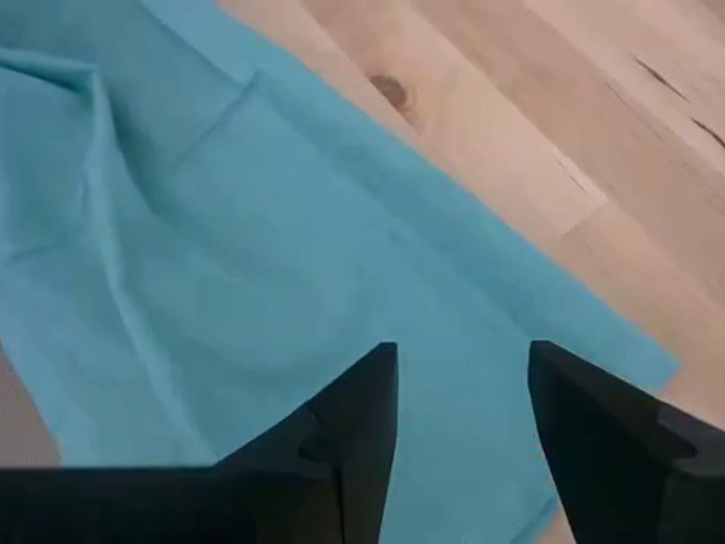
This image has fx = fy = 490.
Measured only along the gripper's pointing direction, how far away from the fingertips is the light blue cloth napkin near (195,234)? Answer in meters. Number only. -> 0.123
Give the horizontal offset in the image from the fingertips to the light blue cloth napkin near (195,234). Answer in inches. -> left by 4.4
